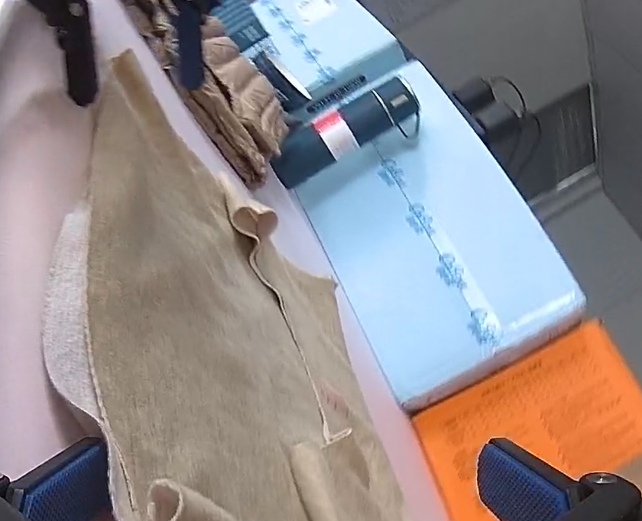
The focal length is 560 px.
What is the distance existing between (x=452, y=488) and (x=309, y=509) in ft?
1.586

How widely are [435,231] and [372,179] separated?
0.127m

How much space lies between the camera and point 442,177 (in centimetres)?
78.9

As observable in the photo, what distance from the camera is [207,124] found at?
1.676 feet

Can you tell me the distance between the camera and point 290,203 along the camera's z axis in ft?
2.470

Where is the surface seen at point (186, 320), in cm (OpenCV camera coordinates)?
(-5.5, 2.4, 22.9)

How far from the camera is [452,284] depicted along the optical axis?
2.403ft

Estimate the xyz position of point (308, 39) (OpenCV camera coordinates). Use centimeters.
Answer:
(-2.1, -43.3, 105.9)

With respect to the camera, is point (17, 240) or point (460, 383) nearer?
point (17, 240)

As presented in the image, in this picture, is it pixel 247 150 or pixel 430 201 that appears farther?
pixel 430 201

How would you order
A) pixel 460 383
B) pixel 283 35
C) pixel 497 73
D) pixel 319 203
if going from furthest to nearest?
pixel 497 73
pixel 283 35
pixel 319 203
pixel 460 383

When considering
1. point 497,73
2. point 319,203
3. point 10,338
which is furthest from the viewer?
point 497,73

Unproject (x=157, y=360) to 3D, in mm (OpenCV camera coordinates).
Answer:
(-55, 34, 186)

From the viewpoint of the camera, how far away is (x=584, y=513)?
0.241 ft

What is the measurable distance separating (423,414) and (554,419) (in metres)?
0.175

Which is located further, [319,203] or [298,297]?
[319,203]

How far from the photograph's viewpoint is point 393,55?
934 millimetres

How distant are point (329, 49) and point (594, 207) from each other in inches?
169.19

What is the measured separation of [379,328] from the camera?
29.44 inches

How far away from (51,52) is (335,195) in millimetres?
591

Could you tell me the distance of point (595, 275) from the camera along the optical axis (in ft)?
14.241

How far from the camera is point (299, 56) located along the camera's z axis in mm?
1034

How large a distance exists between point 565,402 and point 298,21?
2.902 feet
